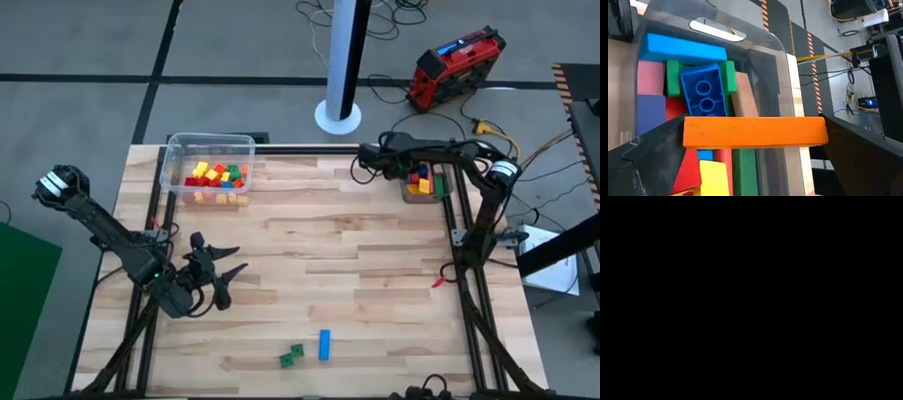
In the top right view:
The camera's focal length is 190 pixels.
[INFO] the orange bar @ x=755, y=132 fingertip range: 2 cm
